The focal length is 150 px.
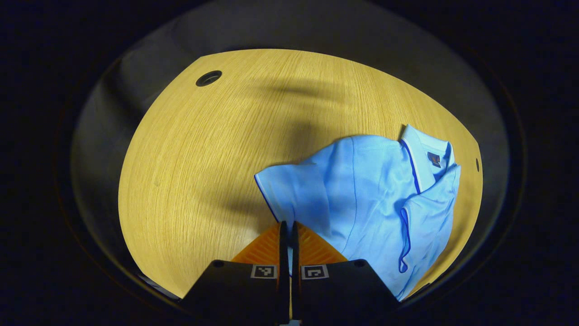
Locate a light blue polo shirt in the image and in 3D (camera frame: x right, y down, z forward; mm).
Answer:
[371,190], at (98, 33, 156)

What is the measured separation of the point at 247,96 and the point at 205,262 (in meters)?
0.29

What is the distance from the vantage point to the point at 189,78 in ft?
0.78

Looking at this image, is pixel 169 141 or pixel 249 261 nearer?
pixel 249 261

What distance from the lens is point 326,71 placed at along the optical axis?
0.21 meters

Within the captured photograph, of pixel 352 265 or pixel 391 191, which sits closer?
pixel 352 265

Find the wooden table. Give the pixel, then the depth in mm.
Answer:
(203, 172), 170 mm

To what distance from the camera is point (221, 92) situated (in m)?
0.20

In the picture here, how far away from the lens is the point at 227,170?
0.17 m

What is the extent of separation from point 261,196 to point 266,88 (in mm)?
185

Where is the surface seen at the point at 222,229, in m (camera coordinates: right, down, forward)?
(-0.084, 0.088, 0.148)

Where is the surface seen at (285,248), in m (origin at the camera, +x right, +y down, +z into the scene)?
(-0.005, 0.072, 0.097)

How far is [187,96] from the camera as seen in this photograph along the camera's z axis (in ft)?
0.70

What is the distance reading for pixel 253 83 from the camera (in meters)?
0.20

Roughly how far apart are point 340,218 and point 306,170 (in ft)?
0.24

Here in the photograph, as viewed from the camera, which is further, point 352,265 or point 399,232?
point 399,232

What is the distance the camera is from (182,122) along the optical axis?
19.7 centimetres

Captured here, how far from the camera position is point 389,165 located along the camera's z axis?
0.16m

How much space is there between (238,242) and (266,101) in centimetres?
22.0
